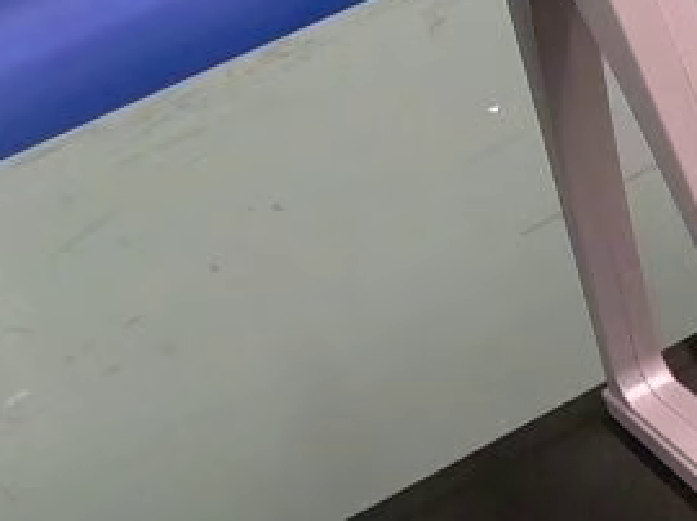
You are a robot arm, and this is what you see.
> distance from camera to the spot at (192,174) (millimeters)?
631 millimeters or so.
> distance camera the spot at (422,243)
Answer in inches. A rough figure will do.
Maybe 27 inches.
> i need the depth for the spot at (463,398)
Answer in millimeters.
717 millimeters, roughly.
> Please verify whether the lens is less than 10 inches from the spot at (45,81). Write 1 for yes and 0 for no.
1
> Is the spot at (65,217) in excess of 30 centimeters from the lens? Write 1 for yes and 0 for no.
1
